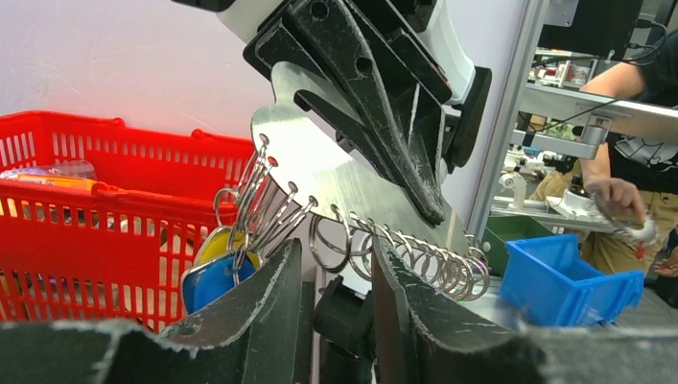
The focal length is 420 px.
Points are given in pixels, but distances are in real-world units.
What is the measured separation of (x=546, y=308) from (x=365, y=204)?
69.8 centimetres

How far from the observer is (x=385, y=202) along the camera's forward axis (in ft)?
0.58

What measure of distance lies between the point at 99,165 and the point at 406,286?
79.0 centimetres

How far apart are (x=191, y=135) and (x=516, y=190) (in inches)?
38.56

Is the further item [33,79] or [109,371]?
[33,79]

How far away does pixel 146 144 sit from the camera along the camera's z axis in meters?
0.74

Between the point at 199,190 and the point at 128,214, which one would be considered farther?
the point at 199,190

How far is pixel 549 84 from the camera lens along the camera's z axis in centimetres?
84.2

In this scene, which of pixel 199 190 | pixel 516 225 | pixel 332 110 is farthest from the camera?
pixel 516 225

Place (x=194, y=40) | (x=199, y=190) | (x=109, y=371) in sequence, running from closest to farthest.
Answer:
1. (x=109, y=371)
2. (x=194, y=40)
3. (x=199, y=190)

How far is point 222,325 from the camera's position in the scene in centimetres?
7.4

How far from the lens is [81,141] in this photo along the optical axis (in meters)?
0.74

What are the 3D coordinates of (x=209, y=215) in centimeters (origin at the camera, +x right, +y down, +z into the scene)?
(-14.2, 2.6, 45.4)

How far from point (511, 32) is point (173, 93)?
595 mm

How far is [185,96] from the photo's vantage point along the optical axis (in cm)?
72.8

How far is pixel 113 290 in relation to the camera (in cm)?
51.8

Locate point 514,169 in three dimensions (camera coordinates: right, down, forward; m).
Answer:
(0.544, -0.070, 1.279)

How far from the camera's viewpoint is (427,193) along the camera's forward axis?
19.8 cm

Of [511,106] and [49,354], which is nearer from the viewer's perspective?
[49,354]

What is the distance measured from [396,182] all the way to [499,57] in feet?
2.04

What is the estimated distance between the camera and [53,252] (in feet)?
1.61

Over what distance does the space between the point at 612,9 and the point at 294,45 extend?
81.0cm

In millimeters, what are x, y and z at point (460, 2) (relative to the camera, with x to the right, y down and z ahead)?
(203, -316, 690)
